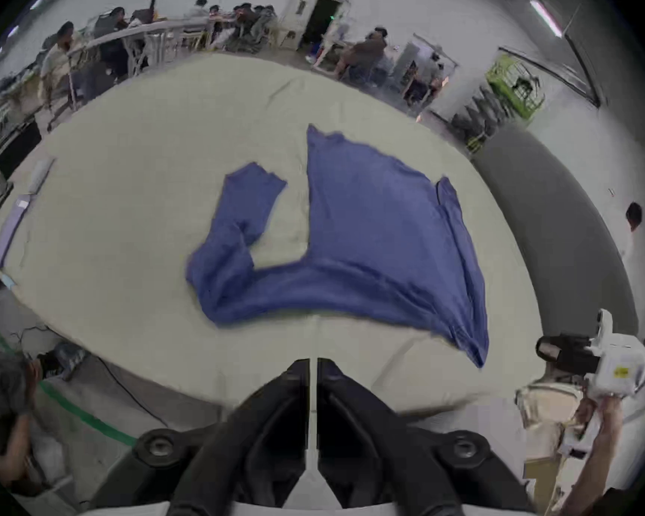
Question: Depth of the spot at [375, 204] from the viewer?
A. 27.9 inches B. 16.4 inches
Answer: B

Question: what's the real distance the spot at [175, 160] to the spot at [310, 280]
A. 6.1 inches B. 25.9 inches C. 3.0 inches D. 12.6 inches
Answer: D

Question: How far does the spot at [257, 219] sit from the spot at [178, 333]?
A. 13.6 inches B. 25.3 inches C. 7.3 inches
Answer: C

